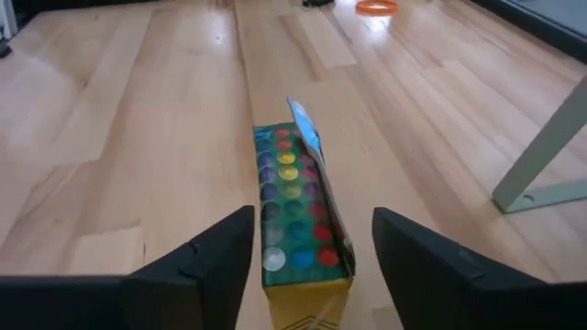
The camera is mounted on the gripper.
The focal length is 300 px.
<question>What distance separates the surface at column 377, row 115 from the camera (centimetres)? Round it.</question>
<answer>29 cm</answer>
<question>What distance separates the surface at column 538, row 214 from the camera (centimetres)? Round it.</question>
<answer>21 cm</answer>
<question>What distance separates the surface at column 441, row 199 from the camera (centimetres)? Round it.</question>
<answer>22 cm</answer>
<question>What distance separates the surface at column 340, row 186 from the camera (centimetres)? Round it.</question>
<answer>23 cm</answer>
<question>What distance separates the surface at column 349, row 106 from the camera (centimetres)? Round it.</question>
<answer>30 cm</answer>
